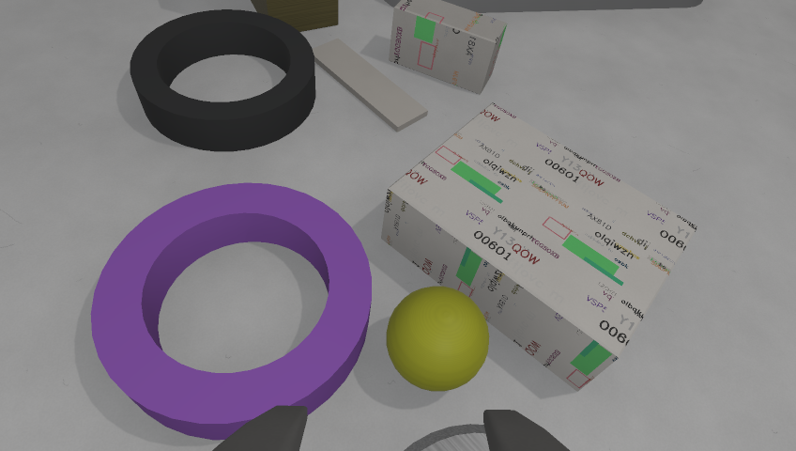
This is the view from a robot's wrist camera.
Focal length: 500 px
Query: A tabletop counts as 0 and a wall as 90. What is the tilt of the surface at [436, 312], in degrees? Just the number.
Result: 9
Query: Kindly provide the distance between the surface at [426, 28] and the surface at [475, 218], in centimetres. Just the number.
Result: 15.7
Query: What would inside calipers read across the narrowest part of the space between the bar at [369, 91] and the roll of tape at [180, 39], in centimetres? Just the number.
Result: 0.8
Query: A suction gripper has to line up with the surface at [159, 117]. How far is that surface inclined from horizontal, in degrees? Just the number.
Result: 90
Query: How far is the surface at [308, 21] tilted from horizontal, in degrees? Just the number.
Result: 90
